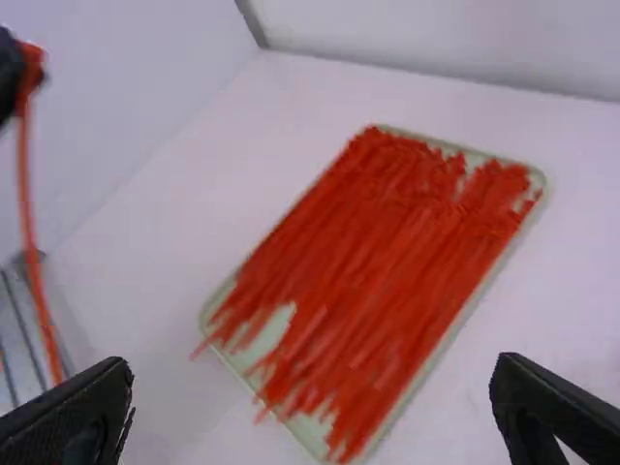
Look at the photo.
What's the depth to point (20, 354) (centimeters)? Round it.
53
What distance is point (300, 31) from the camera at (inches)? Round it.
29
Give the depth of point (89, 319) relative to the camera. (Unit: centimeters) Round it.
57
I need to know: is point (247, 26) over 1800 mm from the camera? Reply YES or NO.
NO
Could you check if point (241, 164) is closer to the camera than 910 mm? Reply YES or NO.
YES
